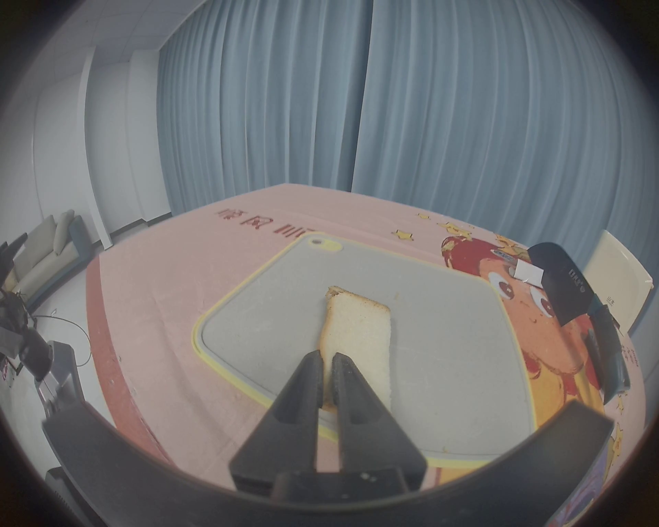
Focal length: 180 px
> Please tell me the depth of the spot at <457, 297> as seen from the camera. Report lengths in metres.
0.152 metres from the camera.
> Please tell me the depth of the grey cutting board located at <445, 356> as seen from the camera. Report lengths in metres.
0.103 metres from the camera.
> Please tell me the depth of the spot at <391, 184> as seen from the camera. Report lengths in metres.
0.848 metres from the camera.
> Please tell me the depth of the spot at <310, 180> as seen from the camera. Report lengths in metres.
1.026 metres from the camera.
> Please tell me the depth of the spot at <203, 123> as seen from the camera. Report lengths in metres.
1.148 metres from the camera.
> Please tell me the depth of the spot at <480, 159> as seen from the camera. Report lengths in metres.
0.588 metres from the camera.
